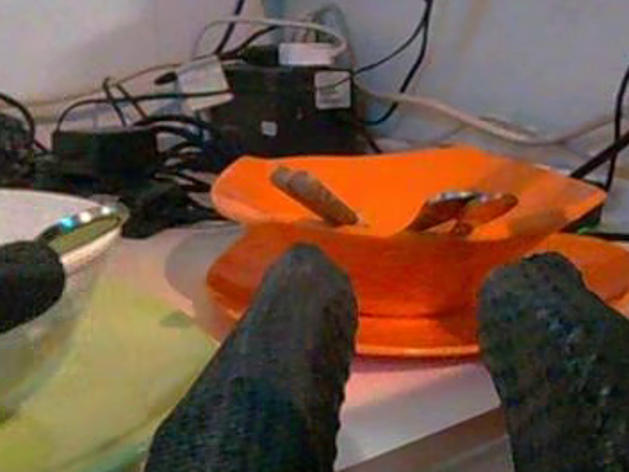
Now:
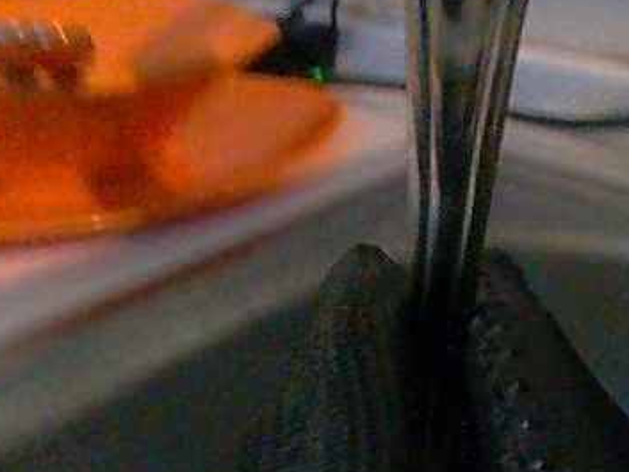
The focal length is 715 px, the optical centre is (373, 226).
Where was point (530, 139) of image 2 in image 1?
out of view
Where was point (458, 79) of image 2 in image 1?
moved
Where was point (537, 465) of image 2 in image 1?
on the gripper
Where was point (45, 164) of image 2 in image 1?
[404, 297]
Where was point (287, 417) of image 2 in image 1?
on the gripper
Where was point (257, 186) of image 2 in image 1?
hidden
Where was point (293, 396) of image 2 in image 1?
on the gripper
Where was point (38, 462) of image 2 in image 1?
out of view
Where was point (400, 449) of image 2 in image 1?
on the gripper
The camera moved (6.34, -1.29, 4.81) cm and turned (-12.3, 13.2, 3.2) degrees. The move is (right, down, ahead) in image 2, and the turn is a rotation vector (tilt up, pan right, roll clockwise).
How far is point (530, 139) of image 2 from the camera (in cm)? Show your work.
Match in image 1: out of view, so can't triangulate
Depth by eye ≈ 35.4 cm
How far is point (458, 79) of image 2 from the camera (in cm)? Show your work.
Match in image 1: it moved, so can't triangulate
Depth by eye ≈ 7.4 cm
